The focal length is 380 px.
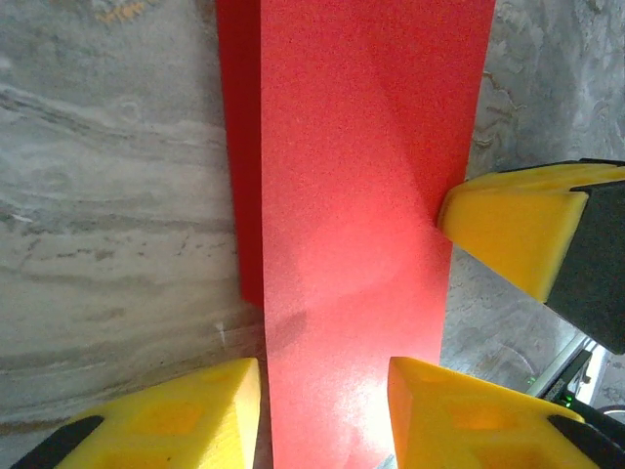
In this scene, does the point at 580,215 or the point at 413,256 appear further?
the point at 413,256

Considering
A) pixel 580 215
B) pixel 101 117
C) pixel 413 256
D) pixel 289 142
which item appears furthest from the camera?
pixel 413 256

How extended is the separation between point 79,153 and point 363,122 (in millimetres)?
64

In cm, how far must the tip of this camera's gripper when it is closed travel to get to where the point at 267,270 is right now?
3.0

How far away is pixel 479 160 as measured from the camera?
0.149 metres

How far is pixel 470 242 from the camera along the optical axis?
12.7 centimetres

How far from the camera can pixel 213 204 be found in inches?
3.18

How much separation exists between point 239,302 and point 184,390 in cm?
2.5

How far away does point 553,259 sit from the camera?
11.1 centimetres

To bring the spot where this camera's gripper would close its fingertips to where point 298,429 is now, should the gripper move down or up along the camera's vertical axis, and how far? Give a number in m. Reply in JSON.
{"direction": "down", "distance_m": 0.026}

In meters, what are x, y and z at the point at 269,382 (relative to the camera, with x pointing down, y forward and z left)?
(0.040, 0.105, 0.013)

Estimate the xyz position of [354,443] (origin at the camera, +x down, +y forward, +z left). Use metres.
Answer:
(0.081, 0.148, -0.014)

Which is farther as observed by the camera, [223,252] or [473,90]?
[473,90]

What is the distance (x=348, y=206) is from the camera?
0.103 meters

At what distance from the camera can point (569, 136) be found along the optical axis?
0.672ft

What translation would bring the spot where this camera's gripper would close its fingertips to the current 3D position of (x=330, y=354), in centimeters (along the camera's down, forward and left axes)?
(0.2, 2.5, -0.3)

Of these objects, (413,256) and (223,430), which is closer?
(223,430)

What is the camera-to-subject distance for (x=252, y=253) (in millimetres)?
88

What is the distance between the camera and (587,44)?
7.23 inches

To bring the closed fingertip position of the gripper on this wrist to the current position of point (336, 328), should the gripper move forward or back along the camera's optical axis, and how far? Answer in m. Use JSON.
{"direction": "forward", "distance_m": 0.023}

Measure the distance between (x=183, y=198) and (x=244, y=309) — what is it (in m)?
0.033

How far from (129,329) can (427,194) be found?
0.094m

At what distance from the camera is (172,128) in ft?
0.232

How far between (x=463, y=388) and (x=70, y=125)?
8.3cm

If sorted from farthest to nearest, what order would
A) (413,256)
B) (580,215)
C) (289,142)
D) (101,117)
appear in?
(413,256) → (580,215) → (289,142) → (101,117)

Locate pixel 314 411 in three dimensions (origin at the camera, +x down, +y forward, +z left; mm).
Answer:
(57, 123, 1)

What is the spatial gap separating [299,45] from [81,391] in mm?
82
